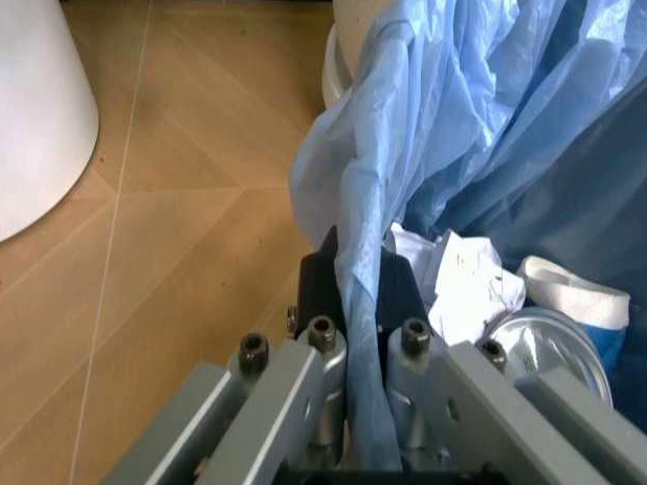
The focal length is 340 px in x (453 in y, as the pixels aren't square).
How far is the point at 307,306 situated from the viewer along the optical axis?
10.8 centimetres

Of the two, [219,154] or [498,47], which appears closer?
[498,47]

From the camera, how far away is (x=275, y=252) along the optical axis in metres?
0.521

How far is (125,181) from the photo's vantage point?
533 millimetres

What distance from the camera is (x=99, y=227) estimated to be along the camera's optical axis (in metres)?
0.494

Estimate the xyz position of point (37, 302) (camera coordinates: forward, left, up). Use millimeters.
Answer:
(440, 379, -59)

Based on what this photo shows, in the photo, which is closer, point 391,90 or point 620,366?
point 391,90

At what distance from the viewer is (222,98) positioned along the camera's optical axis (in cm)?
63.9

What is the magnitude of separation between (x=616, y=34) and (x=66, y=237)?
1.994 feet

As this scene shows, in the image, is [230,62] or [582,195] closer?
[582,195]

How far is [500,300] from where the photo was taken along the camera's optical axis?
182mm

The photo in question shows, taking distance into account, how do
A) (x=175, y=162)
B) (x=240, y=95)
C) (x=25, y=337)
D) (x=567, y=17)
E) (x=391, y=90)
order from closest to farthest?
(x=391, y=90), (x=567, y=17), (x=25, y=337), (x=175, y=162), (x=240, y=95)

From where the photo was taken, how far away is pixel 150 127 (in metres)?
0.587

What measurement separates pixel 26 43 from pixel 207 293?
31.0 centimetres

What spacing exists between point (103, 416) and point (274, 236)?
282 mm

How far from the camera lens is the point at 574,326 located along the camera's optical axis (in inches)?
6.97

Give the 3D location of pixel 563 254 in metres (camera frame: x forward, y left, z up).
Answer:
(0.209, -0.148, -0.005)

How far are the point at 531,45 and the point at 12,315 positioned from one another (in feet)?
1.927

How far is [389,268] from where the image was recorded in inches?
4.70

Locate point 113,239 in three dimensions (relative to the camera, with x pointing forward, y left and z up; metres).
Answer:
(0.489, 0.307, 0.003)

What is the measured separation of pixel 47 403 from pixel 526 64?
20.67 inches

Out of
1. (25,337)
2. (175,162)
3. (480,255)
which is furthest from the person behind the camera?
(175,162)

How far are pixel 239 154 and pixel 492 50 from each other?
0.486m
